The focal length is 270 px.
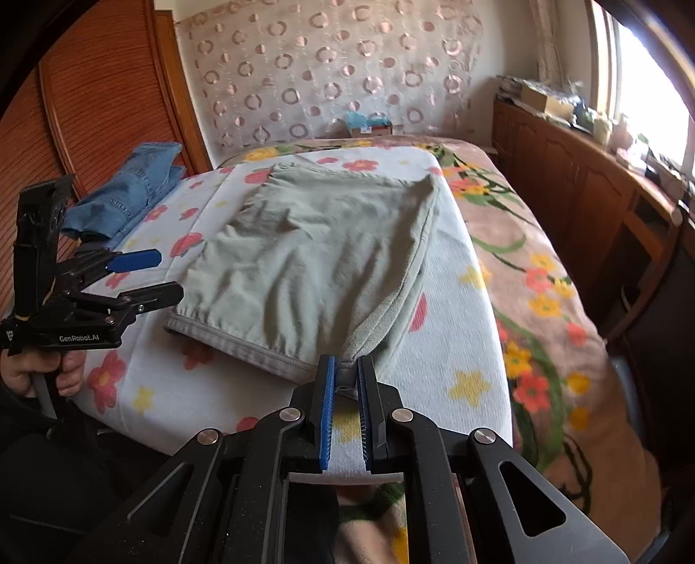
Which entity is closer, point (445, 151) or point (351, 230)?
point (351, 230)

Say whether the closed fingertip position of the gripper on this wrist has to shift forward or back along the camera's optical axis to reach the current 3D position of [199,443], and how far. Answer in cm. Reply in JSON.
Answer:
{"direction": "back", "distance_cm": 6.5}

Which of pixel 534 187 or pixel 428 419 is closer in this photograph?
pixel 428 419

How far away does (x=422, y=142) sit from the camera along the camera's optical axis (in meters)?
1.194

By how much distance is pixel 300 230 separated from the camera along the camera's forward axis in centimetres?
26.2

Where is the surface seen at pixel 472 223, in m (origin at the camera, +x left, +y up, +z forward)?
(-0.363, 0.212, 0.687)

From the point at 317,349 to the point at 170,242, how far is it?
29.6cm

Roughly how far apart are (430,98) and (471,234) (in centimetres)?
159.6

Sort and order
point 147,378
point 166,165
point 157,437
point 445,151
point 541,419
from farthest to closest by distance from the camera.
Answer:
point 445,151
point 166,165
point 541,419
point 147,378
point 157,437

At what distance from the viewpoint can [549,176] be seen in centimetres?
104.1

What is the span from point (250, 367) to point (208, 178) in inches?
18.62

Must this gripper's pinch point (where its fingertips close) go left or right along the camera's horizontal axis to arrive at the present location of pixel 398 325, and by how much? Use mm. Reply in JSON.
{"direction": "right", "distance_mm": 36}

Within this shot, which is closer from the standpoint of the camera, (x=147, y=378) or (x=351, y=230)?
(x=147, y=378)

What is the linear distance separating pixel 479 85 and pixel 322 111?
1.224 meters

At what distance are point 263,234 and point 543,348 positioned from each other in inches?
20.32

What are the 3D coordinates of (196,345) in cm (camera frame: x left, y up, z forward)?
(11.9, -3.8, 19.8)

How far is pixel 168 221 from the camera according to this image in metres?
0.374

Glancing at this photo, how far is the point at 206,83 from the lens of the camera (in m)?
1.517

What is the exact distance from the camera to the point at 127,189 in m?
0.361

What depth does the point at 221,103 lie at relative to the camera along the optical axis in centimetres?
168.0

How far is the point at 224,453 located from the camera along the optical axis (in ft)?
0.216

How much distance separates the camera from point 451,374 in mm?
160

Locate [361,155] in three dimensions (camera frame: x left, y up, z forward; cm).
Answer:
(-3.2, 25.0, 43.3)

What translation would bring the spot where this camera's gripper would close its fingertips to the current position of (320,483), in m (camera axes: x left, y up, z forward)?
(0.014, -0.068, 0.001)

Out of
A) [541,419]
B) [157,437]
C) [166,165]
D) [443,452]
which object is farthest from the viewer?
[166,165]

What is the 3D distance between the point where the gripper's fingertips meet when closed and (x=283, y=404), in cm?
5.7

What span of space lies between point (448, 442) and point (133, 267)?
302mm
